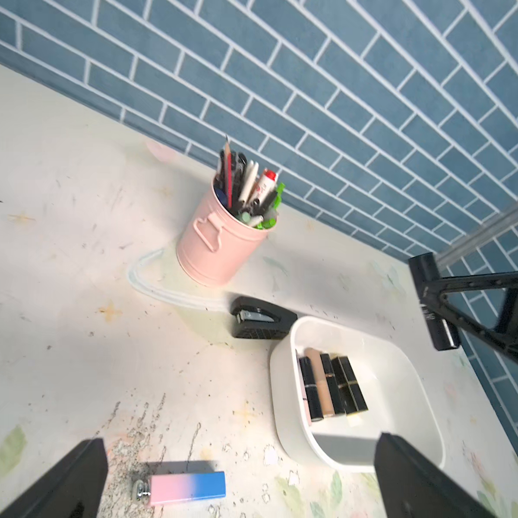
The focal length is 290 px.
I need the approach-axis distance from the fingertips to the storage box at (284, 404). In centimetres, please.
about 16.6 cm
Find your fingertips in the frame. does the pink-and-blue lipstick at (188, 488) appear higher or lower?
lower
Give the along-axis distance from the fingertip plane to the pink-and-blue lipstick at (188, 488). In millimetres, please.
about 86 mm
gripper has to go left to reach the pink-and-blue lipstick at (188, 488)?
yes
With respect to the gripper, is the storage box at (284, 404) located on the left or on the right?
right
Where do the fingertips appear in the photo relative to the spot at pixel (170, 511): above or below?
above
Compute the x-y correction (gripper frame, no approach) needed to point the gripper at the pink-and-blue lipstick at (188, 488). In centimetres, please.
left: 4.4 cm; down: 17.9 cm
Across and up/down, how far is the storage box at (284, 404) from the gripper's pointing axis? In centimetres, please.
right: 5.0 cm; down: 17.5 cm
